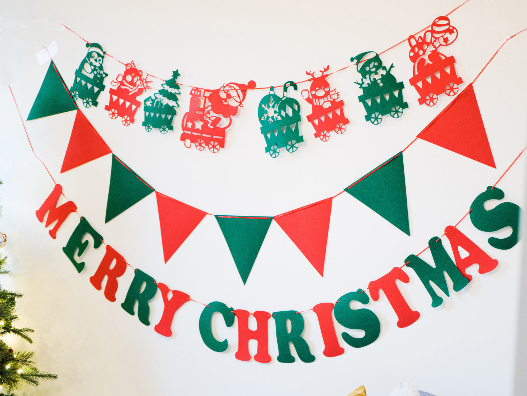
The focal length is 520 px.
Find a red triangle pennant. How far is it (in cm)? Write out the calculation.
Position in the image: (460, 129)
Edge pixels: (447, 107), (492, 167)
Apparent size = √((492 - 447)² + (167 - 107)²) = 75 px
True size ≈ 17.3 cm
Depth = focal length × true size / apparent size = 520 × 17.3 / 75 = 119.9 cm
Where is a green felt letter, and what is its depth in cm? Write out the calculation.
Position in the image: (357, 319)
Edge pixels: (345, 293), (368, 344)
Apparent size = √((368 - 345)² + (344 - 293)²) = 56 px
True size ≈ 13.5 cm
Depth = focal length × true size / apparent size = 520 × 13.5 / 56 = 125.4 cm
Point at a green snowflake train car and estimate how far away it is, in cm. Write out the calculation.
Position in the image: (280, 121)
Edge pixels: (278, 155), (283, 84)
Apparent size = √((283 - 278)² + (155 - 84)²) = 71 px
True size ≈ 18.3 cm
Depth = focal length × true size / apparent size = 520 × 18.3 / 71 = 134.0 cm
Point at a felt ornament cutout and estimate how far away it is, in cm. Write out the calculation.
Position in the image: (434, 62)
Edge pixels: (432, 105), (435, 18)
Apparent size = √((435 - 432)² + (105 - 18)²) = 87 px
True size ≈ 20.0 cm
Depth = focal length × true size / apparent size = 520 × 20.0 / 87 = 119.5 cm
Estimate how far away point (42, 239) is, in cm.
163.6
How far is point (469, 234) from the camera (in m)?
1.19
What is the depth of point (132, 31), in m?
1.49
